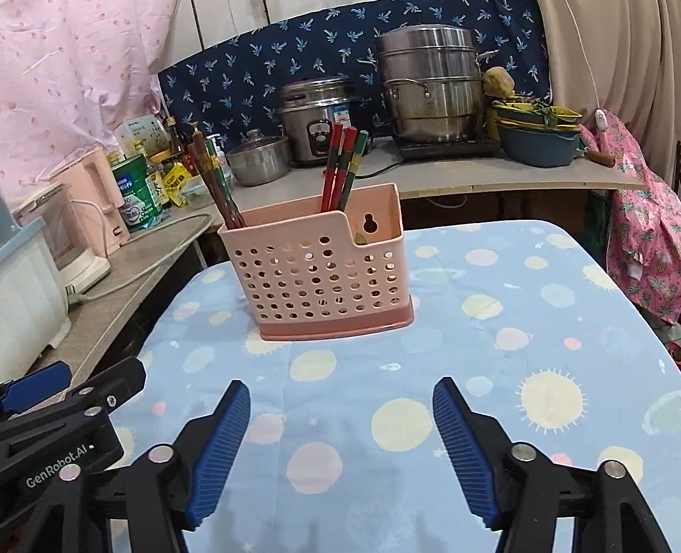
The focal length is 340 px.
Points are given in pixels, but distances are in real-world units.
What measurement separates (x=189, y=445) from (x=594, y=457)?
28.4 cm

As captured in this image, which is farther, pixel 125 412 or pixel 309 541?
pixel 125 412

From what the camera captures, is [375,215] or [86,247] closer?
[375,215]

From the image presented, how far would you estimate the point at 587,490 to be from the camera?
0.053m

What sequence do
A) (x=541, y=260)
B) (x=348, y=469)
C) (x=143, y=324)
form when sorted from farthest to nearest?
(x=143, y=324) > (x=541, y=260) > (x=348, y=469)

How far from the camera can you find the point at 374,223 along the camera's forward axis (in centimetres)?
37.5

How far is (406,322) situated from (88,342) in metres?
0.424

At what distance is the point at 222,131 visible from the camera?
1.203m

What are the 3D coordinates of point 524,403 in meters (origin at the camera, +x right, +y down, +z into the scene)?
(0.162, 0.108, 0.250)

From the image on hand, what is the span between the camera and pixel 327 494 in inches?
8.78

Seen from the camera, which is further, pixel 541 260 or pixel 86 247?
pixel 86 247

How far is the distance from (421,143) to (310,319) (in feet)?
2.151

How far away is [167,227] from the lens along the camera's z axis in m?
0.708

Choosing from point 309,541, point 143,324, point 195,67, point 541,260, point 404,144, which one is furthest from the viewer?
point 195,67

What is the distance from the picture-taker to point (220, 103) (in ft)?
3.693

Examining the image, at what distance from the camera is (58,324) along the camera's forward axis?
0.374 meters

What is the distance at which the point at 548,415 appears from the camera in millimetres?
232

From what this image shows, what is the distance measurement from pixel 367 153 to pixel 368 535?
100.7cm

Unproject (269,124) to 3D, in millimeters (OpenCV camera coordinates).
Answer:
(-267, -582, 1180)

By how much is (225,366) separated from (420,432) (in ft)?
0.776

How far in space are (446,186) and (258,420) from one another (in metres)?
0.566

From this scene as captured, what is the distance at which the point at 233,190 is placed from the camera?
3.106ft

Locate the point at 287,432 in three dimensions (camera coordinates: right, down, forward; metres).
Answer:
(-0.048, 0.141, 0.281)
